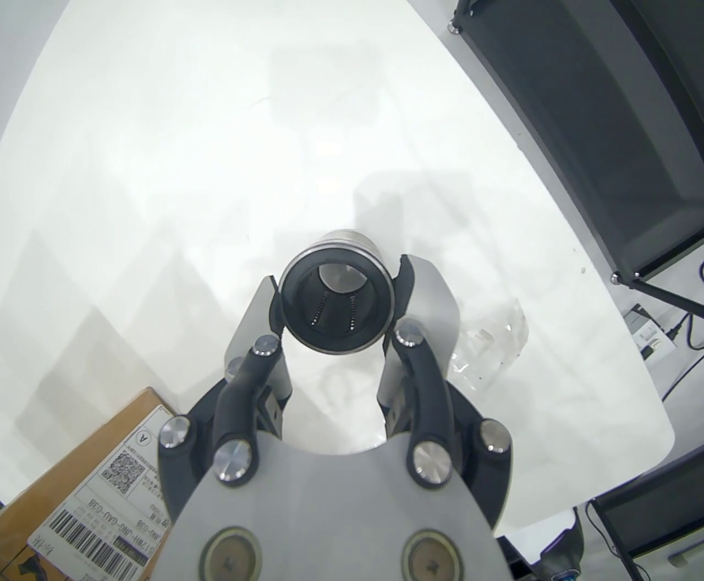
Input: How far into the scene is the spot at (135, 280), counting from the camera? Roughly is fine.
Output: From where the picture was taken, the spot at (135, 280) is about 0.22 m away.
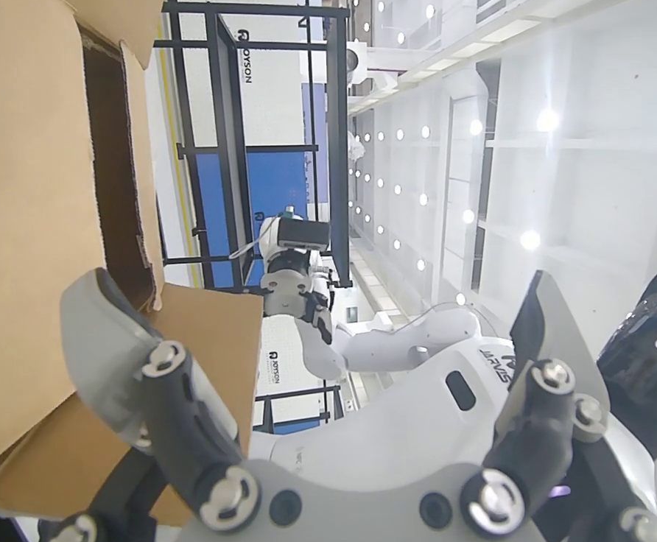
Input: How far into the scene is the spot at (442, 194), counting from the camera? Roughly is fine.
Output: From where the picture was taken, the spot at (442, 194) is about 5.54 m away.
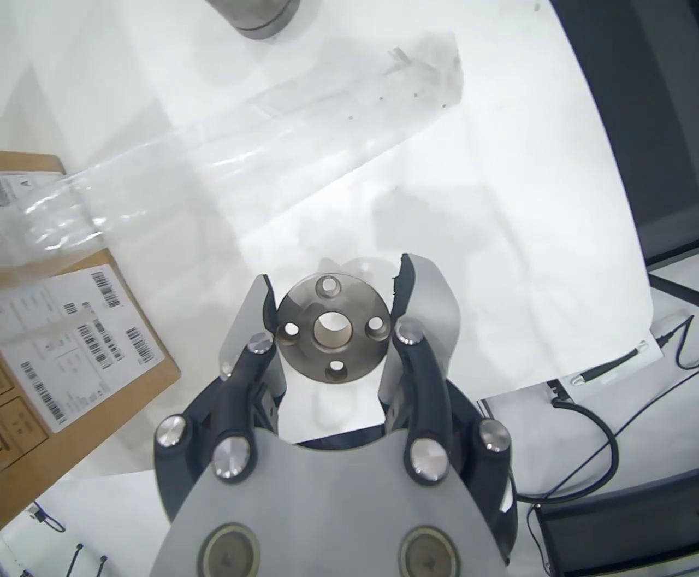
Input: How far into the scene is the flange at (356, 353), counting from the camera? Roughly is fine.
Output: From where the picture was taken, the flange at (356, 353) is about 0.11 m away.
